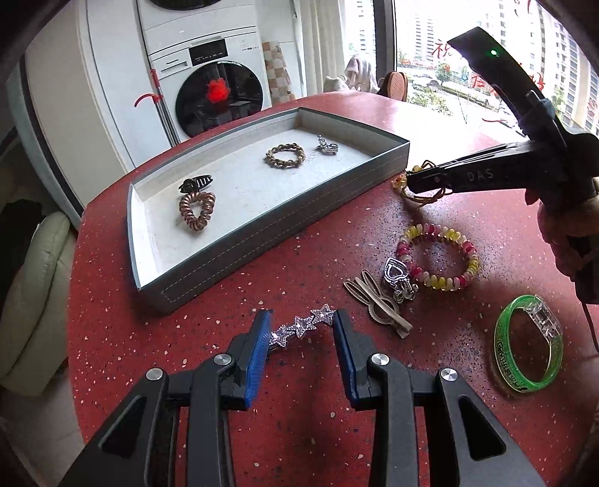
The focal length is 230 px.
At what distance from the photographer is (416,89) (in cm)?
343.2

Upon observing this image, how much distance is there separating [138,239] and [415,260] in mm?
243

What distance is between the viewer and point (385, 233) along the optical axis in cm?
18.1

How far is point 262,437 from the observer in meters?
0.098

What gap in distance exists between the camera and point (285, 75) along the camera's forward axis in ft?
3.623

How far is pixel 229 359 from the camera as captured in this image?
0.078 m

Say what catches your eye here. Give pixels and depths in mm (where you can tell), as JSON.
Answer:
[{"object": "green bangle", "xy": [528, 344]}, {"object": "braided bracelet", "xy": [285, 154]}, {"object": "copper spiral tie", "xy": [196, 215]}, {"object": "silver star hair clip", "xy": [299, 327], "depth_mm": 122}, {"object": "heart charm", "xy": [397, 273], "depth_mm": 150}, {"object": "silver pendant", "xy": [328, 146], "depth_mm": 267}]

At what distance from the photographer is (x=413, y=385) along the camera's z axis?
6.7 centimetres

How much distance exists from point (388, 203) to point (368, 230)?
1.69 inches

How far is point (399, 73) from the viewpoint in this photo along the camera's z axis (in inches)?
25.91

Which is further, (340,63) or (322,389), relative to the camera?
(340,63)

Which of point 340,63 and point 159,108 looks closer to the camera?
point 159,108

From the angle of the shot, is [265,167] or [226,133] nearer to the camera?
[265,167]

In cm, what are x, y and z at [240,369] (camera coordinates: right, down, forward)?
(-2.2, 4.1, 7.4)

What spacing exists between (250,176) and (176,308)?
166 mm

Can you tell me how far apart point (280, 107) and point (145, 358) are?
54.2cm

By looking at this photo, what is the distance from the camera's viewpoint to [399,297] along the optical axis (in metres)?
0.141

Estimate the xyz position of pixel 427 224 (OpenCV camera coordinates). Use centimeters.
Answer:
(10.4, -2.7, 17.1)
